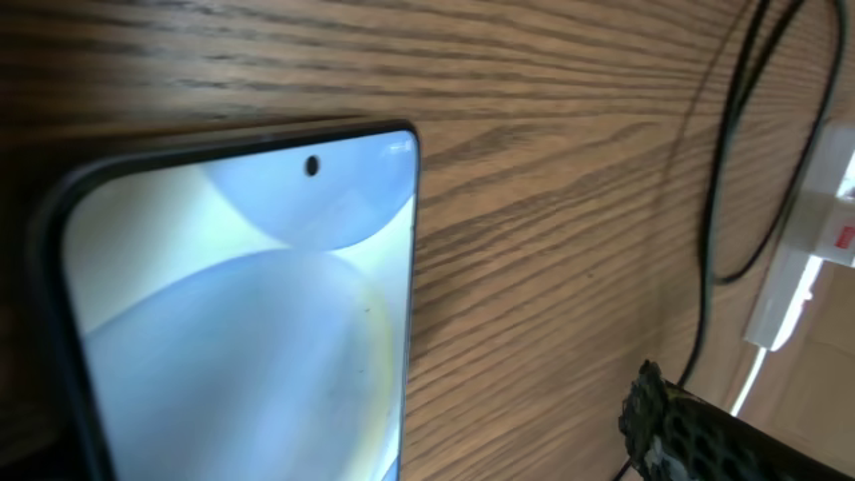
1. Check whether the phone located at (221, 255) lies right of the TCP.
No
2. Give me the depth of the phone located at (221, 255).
About 7.4 cm
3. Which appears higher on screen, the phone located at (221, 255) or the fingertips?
The phone located at (221, 255)
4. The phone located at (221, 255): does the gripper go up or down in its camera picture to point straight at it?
Up
